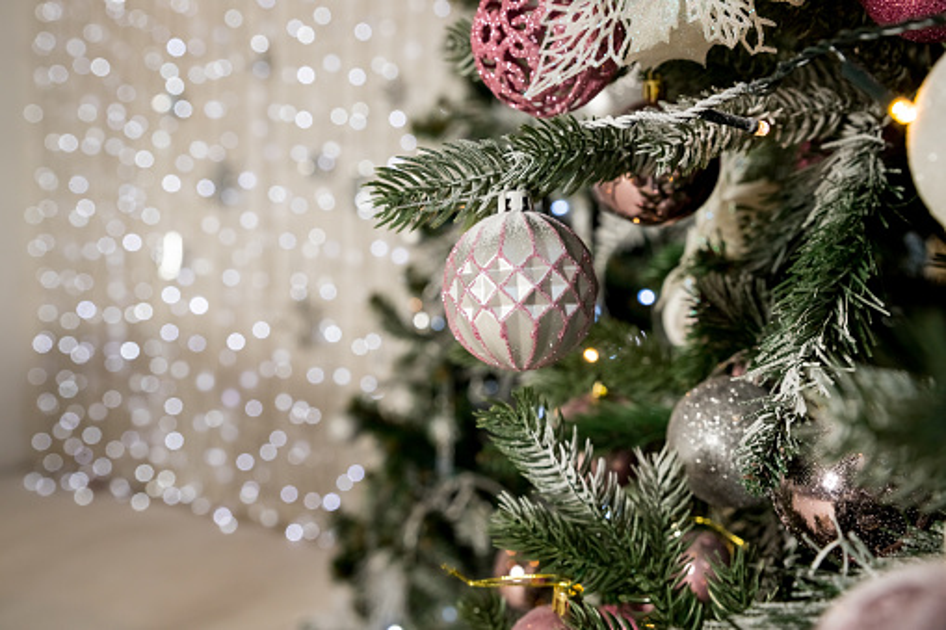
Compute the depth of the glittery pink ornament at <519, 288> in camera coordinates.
The depth is 59.7 cm.
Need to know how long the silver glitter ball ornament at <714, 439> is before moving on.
Somewhere around 7.1 cm.
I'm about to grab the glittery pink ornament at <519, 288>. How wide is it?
Around 7.8 cm across.
